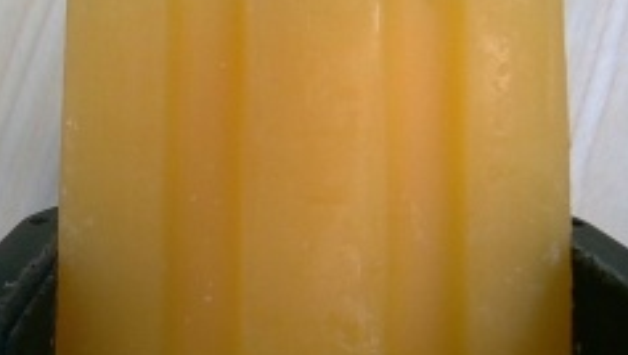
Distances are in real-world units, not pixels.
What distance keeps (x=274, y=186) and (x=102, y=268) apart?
0.024 meters

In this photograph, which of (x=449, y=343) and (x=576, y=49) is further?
(x=576, y=49)

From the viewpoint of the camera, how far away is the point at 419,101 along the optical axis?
0.077 m

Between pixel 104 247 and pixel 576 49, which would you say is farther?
pixel 576 49

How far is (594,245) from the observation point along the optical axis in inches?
3.28

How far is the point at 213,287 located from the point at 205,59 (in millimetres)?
29

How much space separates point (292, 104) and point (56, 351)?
4.4 centimetres

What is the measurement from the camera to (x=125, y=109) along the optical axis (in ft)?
0.237

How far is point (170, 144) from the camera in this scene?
7.2 cm

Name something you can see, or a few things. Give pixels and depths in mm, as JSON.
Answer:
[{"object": "orange ribbed block", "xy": [308, 242], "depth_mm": 72}]

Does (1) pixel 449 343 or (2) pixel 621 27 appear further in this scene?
(2) pixel 621 27

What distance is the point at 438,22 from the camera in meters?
0.078

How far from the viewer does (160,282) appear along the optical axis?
0.071 meters

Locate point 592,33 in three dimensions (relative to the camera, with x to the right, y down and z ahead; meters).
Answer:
(0.068, -0.036, 0.153)

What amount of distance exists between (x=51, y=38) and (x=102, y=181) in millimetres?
94

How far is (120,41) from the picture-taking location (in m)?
0.073

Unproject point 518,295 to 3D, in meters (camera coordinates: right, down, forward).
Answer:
(0.026, 0.015, 0.076)

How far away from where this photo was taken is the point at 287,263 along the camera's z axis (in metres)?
0.071
